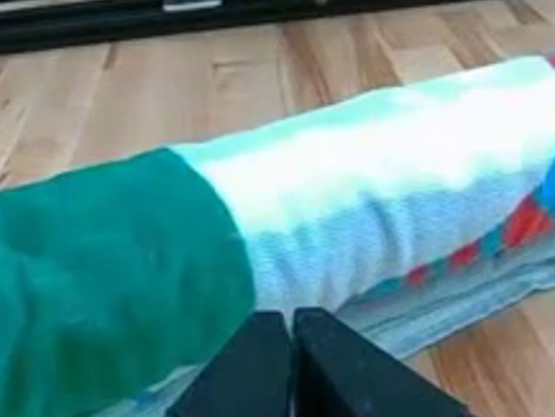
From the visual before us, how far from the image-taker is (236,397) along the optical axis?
0.078 metres

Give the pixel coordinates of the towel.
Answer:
(216,254)

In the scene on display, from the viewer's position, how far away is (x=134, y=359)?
23.9cm

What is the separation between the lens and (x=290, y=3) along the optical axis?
739 millimetres

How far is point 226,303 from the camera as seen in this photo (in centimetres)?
25.2

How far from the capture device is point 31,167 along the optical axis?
0.530m

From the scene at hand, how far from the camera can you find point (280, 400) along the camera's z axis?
0.079 m
